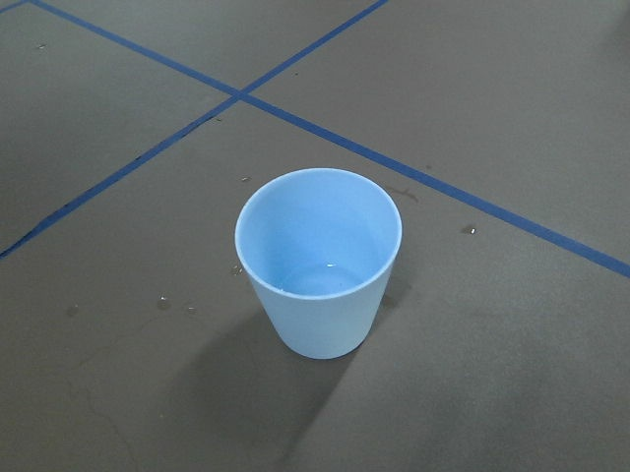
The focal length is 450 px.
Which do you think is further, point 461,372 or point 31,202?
point 31,202

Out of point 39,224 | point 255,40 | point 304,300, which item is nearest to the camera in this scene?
point 304,300

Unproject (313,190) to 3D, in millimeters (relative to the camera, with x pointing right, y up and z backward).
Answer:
(-1, 23, -232)

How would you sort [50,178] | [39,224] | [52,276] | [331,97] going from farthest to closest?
[331,97] → [50,178] → [39,224] → [52,276]

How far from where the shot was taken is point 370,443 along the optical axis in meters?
0.221

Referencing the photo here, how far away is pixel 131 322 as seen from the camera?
273 mm

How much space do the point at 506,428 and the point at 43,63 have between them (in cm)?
53.7

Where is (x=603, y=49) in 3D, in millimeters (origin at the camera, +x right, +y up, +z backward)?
(279, 179, -436)

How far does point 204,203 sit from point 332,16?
11.85 inches

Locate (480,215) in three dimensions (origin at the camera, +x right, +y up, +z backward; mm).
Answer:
(113, 13, -310)

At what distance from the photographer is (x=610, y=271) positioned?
0.906ft

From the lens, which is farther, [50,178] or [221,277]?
[50,178]

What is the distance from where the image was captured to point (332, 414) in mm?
231

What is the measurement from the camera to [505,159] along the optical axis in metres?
0.345

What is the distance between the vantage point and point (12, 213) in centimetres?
33.8

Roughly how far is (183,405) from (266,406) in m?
0.044

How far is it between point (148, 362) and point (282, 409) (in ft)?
0.268

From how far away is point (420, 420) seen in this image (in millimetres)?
227

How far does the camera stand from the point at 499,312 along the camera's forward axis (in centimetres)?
26.3

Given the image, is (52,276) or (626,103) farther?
(626,103)

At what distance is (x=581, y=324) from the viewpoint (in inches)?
10.06

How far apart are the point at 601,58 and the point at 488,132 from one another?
6.55 inches

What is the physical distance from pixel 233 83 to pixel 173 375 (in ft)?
0.949
